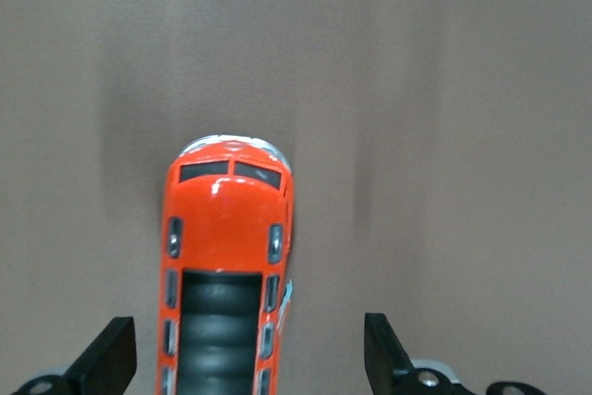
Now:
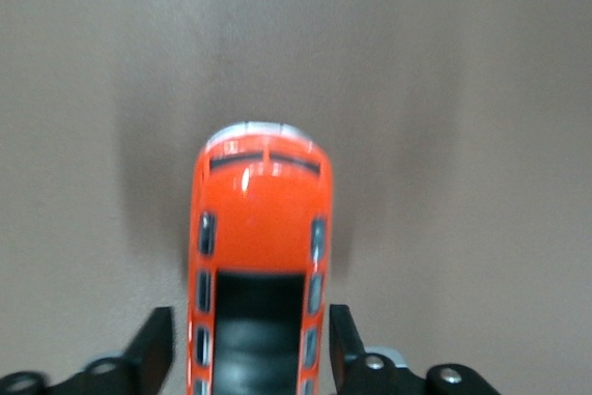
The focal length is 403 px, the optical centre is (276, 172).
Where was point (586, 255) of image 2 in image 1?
out of view
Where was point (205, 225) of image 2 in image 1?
moved
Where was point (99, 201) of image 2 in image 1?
out of view
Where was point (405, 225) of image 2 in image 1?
out of view
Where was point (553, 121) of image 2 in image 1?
out of view
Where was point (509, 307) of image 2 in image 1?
out of view
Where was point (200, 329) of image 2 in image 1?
moved
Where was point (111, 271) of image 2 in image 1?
out of view
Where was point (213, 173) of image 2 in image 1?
moved
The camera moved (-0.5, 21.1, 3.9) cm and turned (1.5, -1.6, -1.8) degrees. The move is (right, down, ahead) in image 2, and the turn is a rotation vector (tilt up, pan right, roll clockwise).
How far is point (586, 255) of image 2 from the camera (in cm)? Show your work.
In image 1: out of view, so can't triangulate
Estimated depth ≈ 17.8 cm
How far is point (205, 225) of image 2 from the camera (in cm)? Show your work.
In image 1: it moved, so can't triangulate
Estimated depth ≈ 12.9 cm
